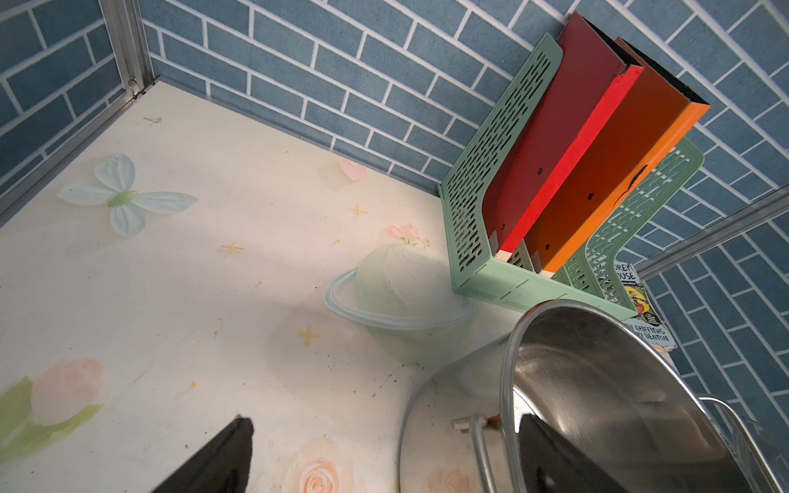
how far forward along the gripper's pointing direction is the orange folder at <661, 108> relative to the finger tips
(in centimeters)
24.7cm
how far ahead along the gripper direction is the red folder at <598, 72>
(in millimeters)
254mm
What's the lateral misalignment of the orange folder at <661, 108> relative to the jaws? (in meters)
0.273m to the right
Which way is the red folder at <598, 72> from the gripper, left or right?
Right
